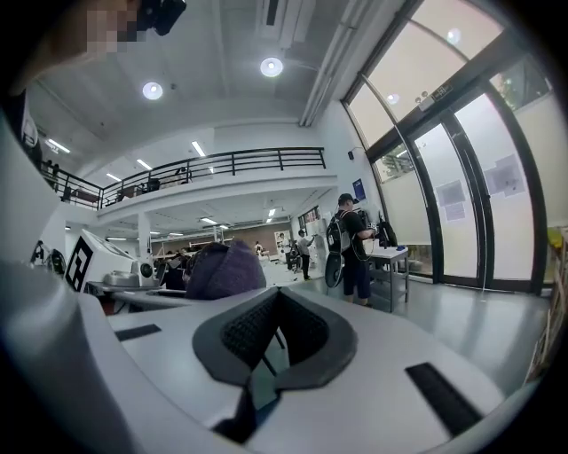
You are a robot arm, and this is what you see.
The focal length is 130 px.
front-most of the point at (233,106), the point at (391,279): point at (391,279)
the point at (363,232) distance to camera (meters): 1.44
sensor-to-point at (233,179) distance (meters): 2.98
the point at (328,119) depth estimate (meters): 3.13
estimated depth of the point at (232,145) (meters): 3.46
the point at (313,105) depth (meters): 3.10
